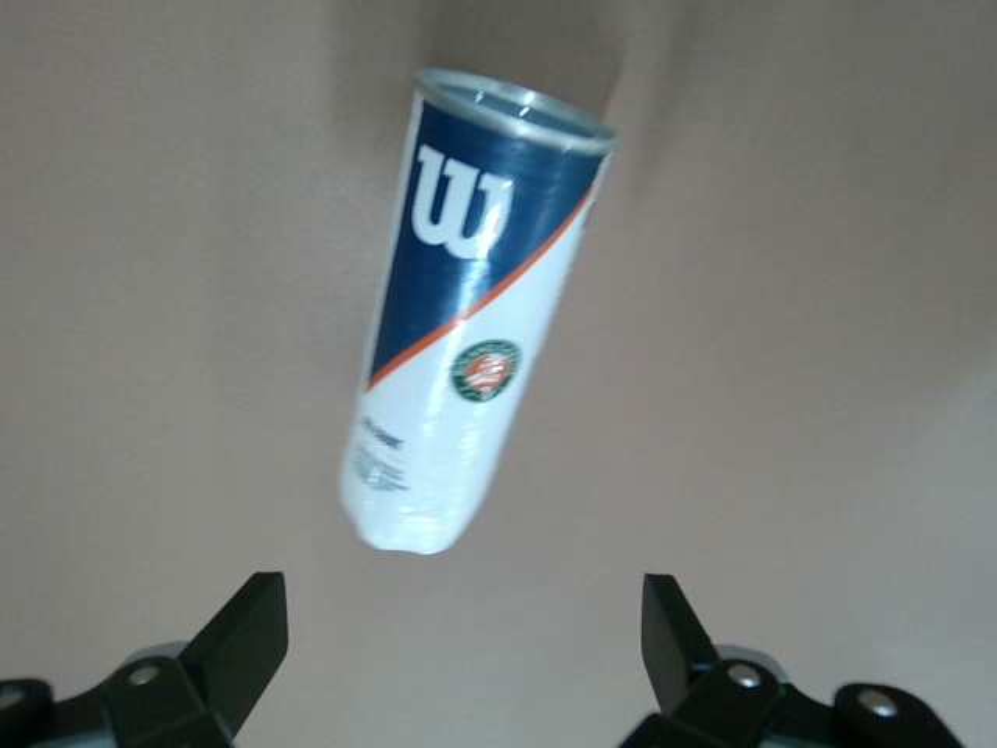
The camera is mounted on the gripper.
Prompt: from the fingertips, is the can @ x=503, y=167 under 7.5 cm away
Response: No

